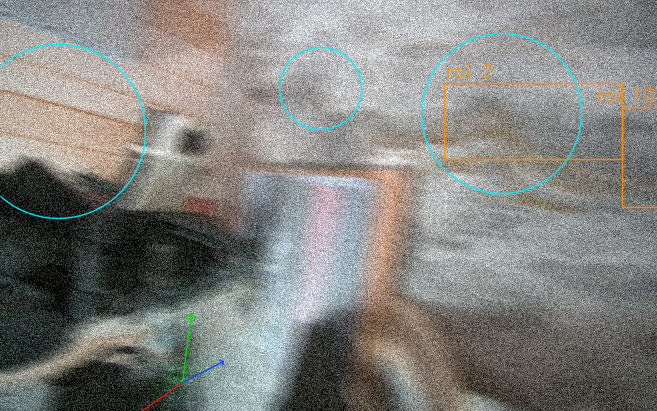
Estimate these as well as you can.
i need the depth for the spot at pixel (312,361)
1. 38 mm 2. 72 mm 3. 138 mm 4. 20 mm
2

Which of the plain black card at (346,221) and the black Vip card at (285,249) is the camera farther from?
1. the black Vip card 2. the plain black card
1

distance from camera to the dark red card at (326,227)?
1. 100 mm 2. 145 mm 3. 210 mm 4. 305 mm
1

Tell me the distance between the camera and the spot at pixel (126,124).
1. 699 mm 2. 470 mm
2

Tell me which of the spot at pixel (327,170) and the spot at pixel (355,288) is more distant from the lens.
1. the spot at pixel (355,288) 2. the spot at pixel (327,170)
2

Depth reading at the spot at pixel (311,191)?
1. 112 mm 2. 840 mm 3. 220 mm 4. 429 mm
1

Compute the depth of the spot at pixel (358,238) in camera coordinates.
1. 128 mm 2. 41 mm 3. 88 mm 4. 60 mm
3

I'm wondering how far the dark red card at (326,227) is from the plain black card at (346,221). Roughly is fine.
11 mm

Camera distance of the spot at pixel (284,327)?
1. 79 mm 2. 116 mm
2

